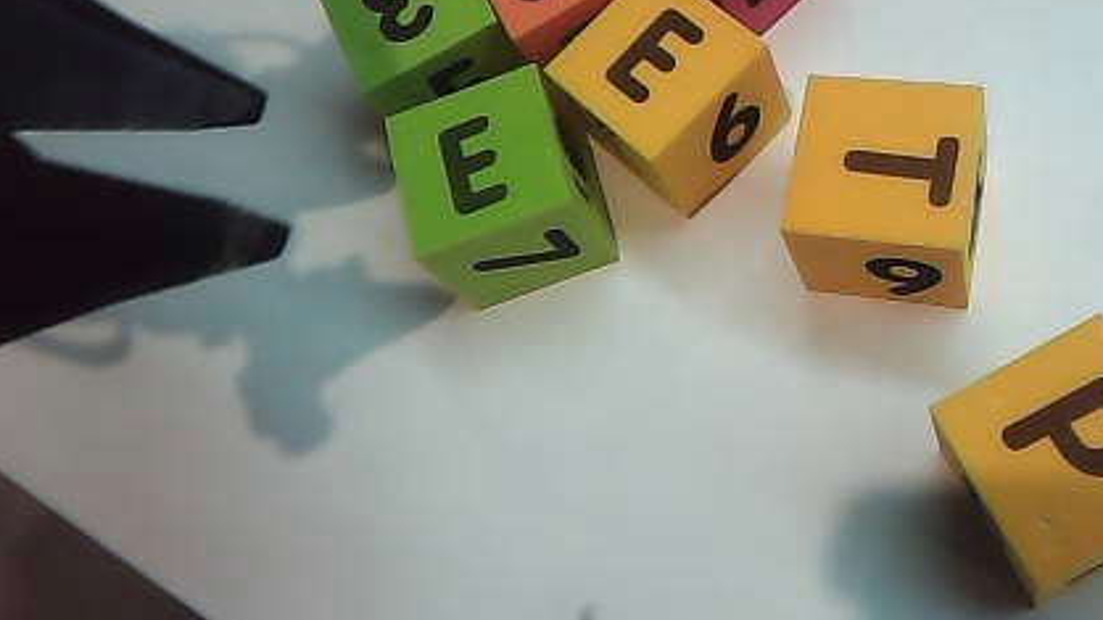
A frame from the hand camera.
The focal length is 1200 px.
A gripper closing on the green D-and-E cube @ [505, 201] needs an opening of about 6 centimeters.
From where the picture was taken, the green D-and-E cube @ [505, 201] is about 35 centimeters away.
